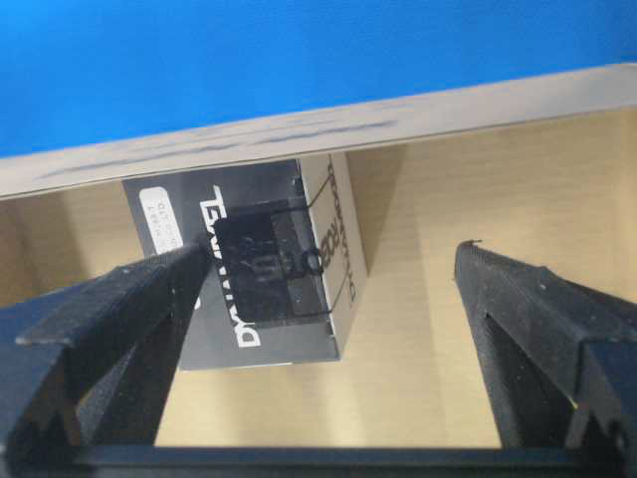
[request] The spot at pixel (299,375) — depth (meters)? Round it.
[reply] Approximately 0.23 m.
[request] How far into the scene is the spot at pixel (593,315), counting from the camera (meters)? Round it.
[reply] Approximately 0.10 m.
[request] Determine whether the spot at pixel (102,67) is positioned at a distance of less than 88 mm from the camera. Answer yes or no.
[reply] No.
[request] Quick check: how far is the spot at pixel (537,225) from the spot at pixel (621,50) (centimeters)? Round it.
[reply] Approximately 5 cm.
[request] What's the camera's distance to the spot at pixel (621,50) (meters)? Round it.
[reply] Approximately 0.17 m.
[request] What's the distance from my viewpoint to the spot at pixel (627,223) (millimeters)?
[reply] Approximately 194 mm.
